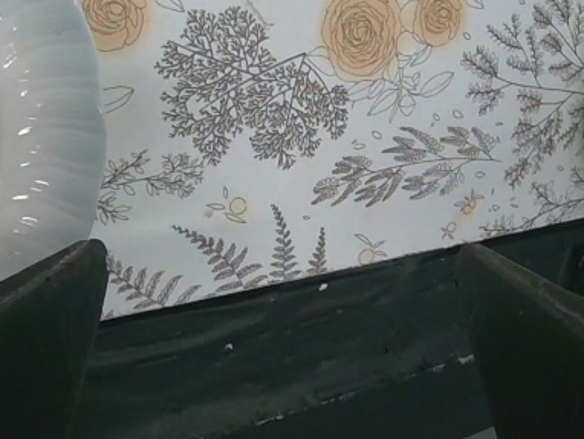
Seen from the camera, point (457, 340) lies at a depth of 34 centimetres.
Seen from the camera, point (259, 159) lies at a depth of 25 centimetres.
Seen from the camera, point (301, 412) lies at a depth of 29 centimetres.
